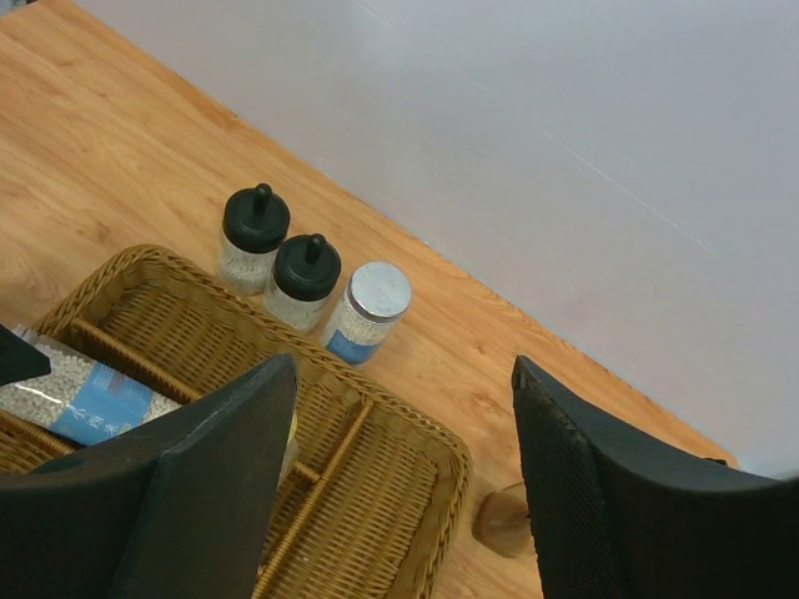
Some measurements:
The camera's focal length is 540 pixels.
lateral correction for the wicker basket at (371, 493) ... left
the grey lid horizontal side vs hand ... left
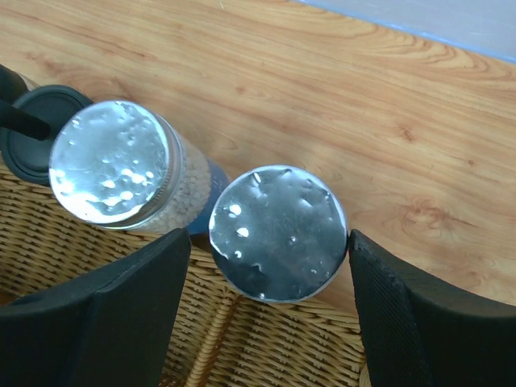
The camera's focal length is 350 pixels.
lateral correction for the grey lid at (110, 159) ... left
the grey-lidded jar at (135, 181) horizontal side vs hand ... left
